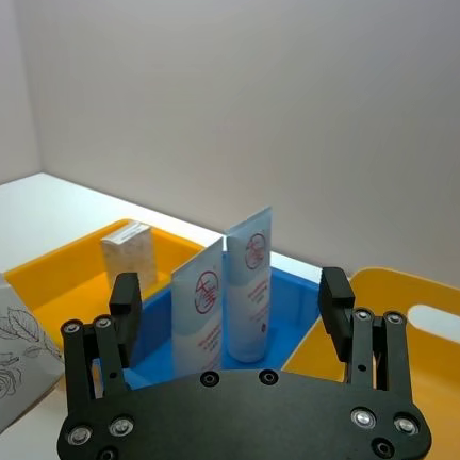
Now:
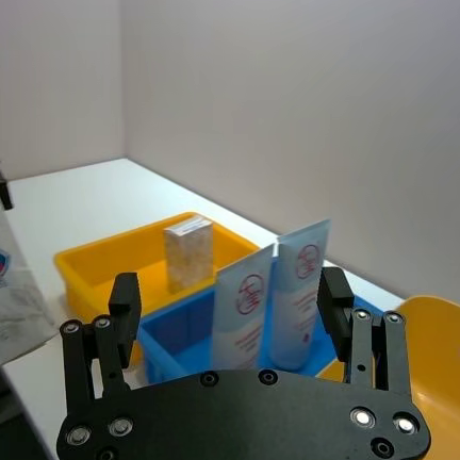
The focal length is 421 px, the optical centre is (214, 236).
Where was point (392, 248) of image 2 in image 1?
[327, 228]
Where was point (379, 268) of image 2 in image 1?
[318, 249]
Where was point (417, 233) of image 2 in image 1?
[349, 210]
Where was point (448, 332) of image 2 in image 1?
[395, 299]
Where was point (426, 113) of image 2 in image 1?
[343, 94]
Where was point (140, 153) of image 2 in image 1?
[58, 165]
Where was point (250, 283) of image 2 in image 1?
[205, 281]
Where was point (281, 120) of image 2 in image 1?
[204, 115]
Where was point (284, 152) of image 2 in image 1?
[211, 147]
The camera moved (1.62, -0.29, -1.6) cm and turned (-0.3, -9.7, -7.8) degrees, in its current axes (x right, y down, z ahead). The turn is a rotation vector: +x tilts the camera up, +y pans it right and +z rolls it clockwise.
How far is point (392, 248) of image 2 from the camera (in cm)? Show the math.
In image 1: (327, 228)
Lens distortion: small
With the camera's turn undone = (327, 228) rotated by (0.3, 9.7, 7.8) degrees = (408, 247)
Parallax in x = 408 - 392 = 16 px
Pixels from centre = 408 - 214 = 194 px
Depth = (focal length · move right - pixels from centre · move ahead) / parallax = (421 · 1.62 - 194 · (-1.6)) / 16 = (682.02 - (-310.4)) / 16 = 992.42 / 16 = 62.0 cm
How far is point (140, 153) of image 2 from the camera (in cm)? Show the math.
In image 1: (58, 165)
Lens distortion: small
With the camera's turn undone = (58, 165) rotated by (0.3, 9.7, 7.8) degrees = (145, 151)
Parallax in x = 145 - 140 = 5 px, too small to triangulate
Estimated depth ≈ 106.0 cm
